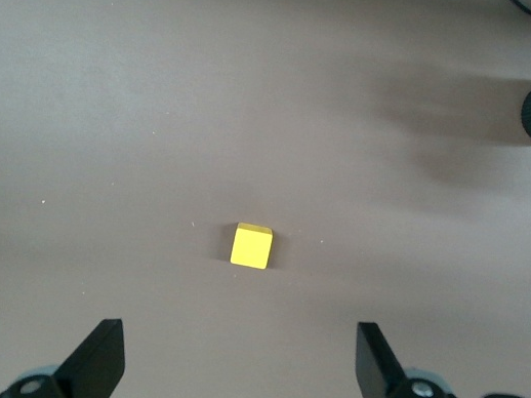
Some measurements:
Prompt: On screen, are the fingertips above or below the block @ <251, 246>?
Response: Below

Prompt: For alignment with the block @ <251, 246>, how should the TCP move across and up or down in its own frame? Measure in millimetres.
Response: Left by 11 mm; down by 64 mm

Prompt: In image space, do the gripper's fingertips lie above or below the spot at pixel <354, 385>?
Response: Above

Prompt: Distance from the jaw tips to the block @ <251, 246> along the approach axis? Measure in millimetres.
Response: Approximately 370 mm

